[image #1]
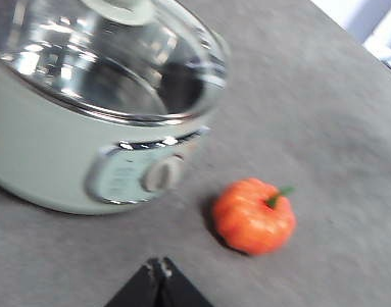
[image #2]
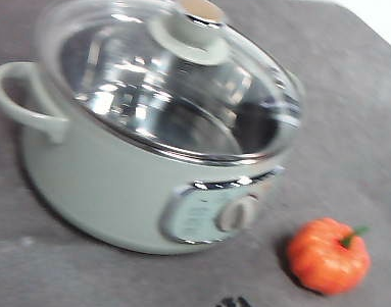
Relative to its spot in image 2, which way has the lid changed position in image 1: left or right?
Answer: Left
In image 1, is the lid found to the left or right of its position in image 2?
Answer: Left
